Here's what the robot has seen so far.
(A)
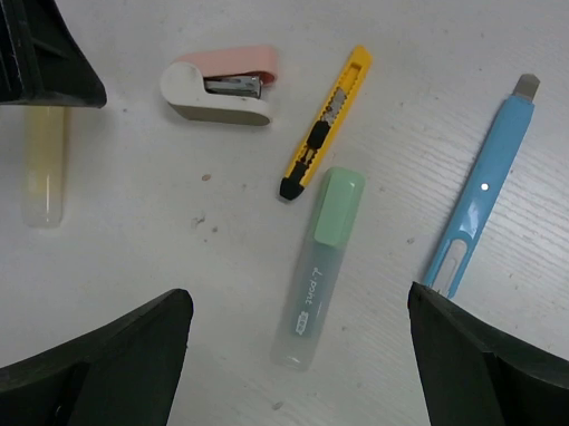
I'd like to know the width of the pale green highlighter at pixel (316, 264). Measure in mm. I'd say 25 millimeters.
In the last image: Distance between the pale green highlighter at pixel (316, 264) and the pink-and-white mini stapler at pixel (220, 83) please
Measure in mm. About 118 millimeters.
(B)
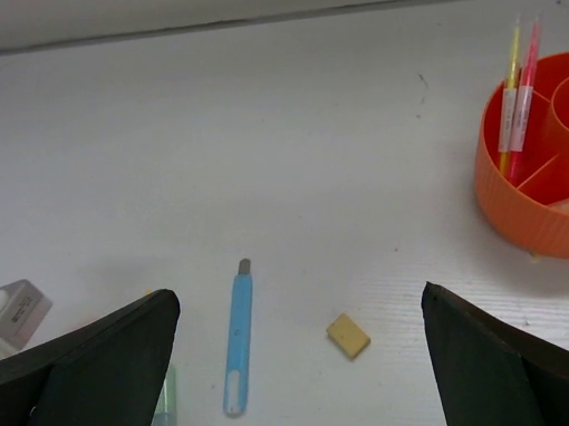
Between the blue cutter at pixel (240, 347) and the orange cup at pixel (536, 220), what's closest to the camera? Looks like the orange cup.
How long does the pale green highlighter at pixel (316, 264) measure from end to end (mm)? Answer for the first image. Maybe 117 millimeters.
